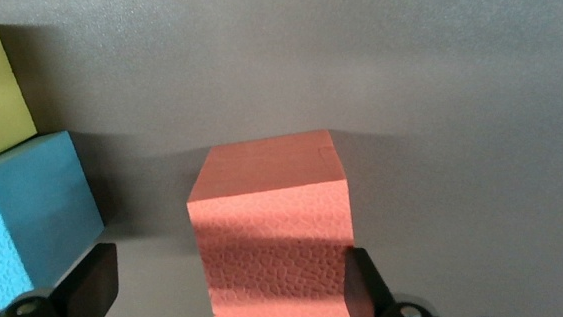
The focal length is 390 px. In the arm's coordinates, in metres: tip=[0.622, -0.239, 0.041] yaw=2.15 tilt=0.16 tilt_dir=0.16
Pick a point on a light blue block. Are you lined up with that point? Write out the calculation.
Light blue block: pixel (14, 225)
Going straight down, the gripper lands at: (231, 266)
Offset right in the image: about -0.086 m
Offset up in the image: about 0.023 m
Image right, in the arm's axes = (cos(yaw), sin(yaw)) = (cos(2.15), sin(2.15)) = (-0.547, 0.837)
Image up, in the arm's axes = (-sin(yaw), cos(yaw)) = (-0.837, -0.547)
Move = offset right * image right + offset up * image up = -0.086 * (-0.547, 0.837) + 0.023 * (-0.837, -0.547) = (0.028, -0.085) m
Target = tip + move = (0.622, -0.239) + (0.028, -0.085) = (0.650, -0.324) m
Distance to move = sqrt(0.028^2 + (-0.085)^2) = 0.089 m
Lined up (within 0.02 m)? 0.089 >= 0.02, so no
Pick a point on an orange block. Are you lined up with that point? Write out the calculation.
Orange block: pixel (274, 225)
Going straight down, the gripper lands at: (231, 266)
Offset right in the image: about 0.019 m
Offset up in the image: about 0.028 m
Image right, in the arm's axes = (cos(yaw), sin(yaw)) = (cos(2.15), sin(2.15)) = (-0.547, 0.837)
Image up, in the arm's axes = (-sin(yaw), cos(yaw)) = (-0.837, -0.547)
Move = offset right * image right + offset up * image up = 0.019 * (-0.547, 0.837) + 0.028 * (-0.837, -0.547) = (-0.034, 0.001) m
Target = tip + move = (0.622, -0.239) + (-0.034, 0.001) = (0.588, -0.238) m
Distance to move = sqrt((-0.034)^2 + 0.001^2) = 0.034 m
Lined up (within 0.02 m)? 0.034 >= 0.02, so no
